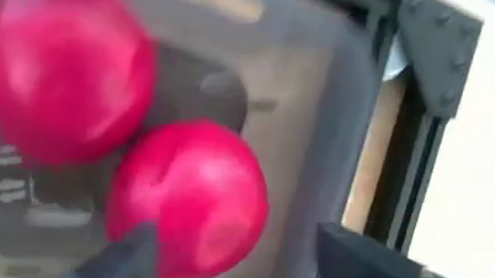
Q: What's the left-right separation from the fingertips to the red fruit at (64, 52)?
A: Left 5.5 cm.
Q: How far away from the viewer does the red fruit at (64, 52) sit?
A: Approx. 12.5 cm.
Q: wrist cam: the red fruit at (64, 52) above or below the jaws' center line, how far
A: Up 4.6 cm.
